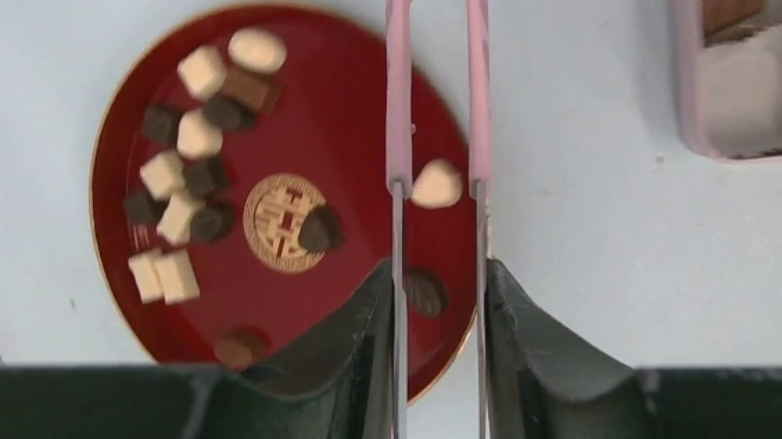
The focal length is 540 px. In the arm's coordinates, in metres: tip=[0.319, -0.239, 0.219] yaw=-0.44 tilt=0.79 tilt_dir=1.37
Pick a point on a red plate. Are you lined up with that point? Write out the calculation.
Red plate: at (322, 136)
Where the gripper would land if lowered straight down: (521, 191)
Offset right in the picture ≈ -0.135 m
Offset up in the picture ≈ 0.037 m
Picture right, in the arm's axes = (cos(yaw), sin(yaw)) = (cos(-0.44), sin(-0.44)) = (0.905, -0.426)
Picture up, in the arm's axes = (-sin(yaw), cos(yaw)) = (0.426, 0.905)
Move = offset right × picture right + offset up × picture up = -0.135 × (0.905, -0.426) + 0.037 × (0.426, 0.905) = (-0.106, 0.091) m
Goal = tip + move = (0.319, -0.239) + (-0.106, 0.091) = (0.213, -0.148) m
Distance to move = √((-0.106)² + 0.091²) = 0.140 m
Lined up (within 0.02 m)? 0.140 ≥ 0.02, so no
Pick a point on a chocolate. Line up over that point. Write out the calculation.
Chocolate: at (731, 4)
Where the gripper would land if lowered straight down: (521, 191)
Offset right in the picture ≈ 0.113 m
Offset up in the picture ≈ 0.103 m
Picture right, in the arm's axes = (cos(yaw), sin(yaw)) = (cos(-0.44), sin(-0.44)) = (0.905, -0.426)
Picture up, in the arm's axes = (-sin(yaw), cos(yaw)) = (0.426, 0.905)
Move = offset right × picture right + offset up × picture up = 0.113 × (0.905, -0.426) + 0.103 × (0.426, 0.905) = (0.146, 0.045) m
Goal = tip + move = (0.319, -0.239) + (0.146, 0.045) = (0.465, -0.194) m
Distance to move = √(0.146² + 0.045²) = 0.153 m
Lined up already (within 0.02 m)? 0.153 ≥ 0.02, so no
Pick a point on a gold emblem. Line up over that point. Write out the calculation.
Gold emblem: at (282, 201)
Where the gripper would land if lowered straight down: (521, 191)
Offset right in the picture ≈ -0.168 m
Offset up in the picture ≈ -0.009 m
Picture right, in the arm's axes = (cos(yaw), sin(yaw)) = (cos(-0.44), sin(-0.44)) = (0.905, -0.426)
Picture up, in the arm's axes = (-sin(yaw), cos(yaw)) = (0.426, 0.905)
Move = offset right × picture right + offset up × picture up = -0.168 × (0.905, -0.426) + (-0.009) × (0.426, 0.905) = (-0.156, 0.063) m
Goal = tip + move = (0.319, -0.239) + (-0.156, 0.063) = (0.163, -0.176) m
Distance to move = √((-0.156)² + 0.063²) = 0.168 m
Lined up already (within 0.02 m)? 0.168 ≥ 0.02, so no
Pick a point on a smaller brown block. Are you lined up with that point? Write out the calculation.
Smaller brown block: at (322, 236)
Where the gripper would land if lowered straight down: (521, 191)
Offset right in the picture ≈ -0.131 m
Offset up in the picture ≈ -0.030 m
Picture right, in the arm's axes = (cos(yaw), sin(yaw)) = (cos(-0.44), sin(-0.44)) = (0.905, -0.426)
Picture up, in the arm's axes = (-sin(yaw), cos(yaw)) = (0.426, 0.905)
Move = offset right × picture right + offset up × picture up = -0.131 × (0.905, -0.426) + (-0.030) × (0.426, 0.905) = (-0.131, 0.029) m
Goal = tip + move = (0.319, -0.239) + (-0.131, 0.029) = (0.188, -0.210) m
Distance to move = √((-0.131)² + 0.029²) = 0.134 m
Lined up (within 0.02 m)? 0.134 ≥ 0.02, so no
